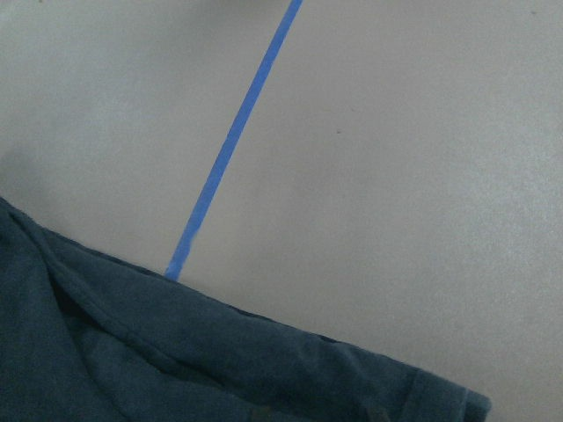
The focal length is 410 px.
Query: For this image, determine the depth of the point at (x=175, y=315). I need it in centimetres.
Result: It's about 23.6 cm away.
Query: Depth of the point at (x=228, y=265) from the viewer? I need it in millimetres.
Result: That's 254 mm.
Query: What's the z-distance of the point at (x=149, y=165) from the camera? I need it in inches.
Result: The depth is 11.8 in.
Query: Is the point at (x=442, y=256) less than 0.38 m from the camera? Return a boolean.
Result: True
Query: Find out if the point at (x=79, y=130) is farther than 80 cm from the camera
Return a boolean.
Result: False
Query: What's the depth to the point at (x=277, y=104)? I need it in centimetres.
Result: Roughly 30.6 cm.
